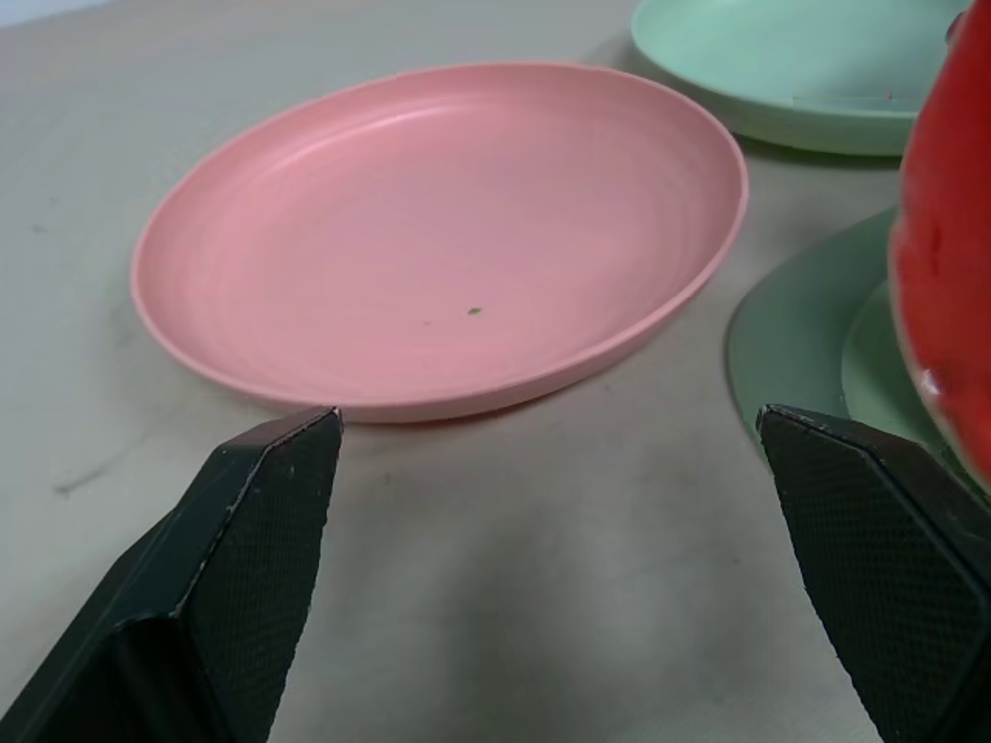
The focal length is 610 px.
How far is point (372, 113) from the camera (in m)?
0.268
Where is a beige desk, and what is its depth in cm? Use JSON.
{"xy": [513, 573], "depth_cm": 13.4}
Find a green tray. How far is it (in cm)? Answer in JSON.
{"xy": [788, 335], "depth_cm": 16.2}
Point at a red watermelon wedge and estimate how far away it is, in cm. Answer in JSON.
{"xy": [948, 265], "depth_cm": 12.1}
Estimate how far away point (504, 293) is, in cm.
19.4
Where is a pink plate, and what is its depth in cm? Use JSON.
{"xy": [443, 232], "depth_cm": 22.0}
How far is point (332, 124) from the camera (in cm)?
25.9
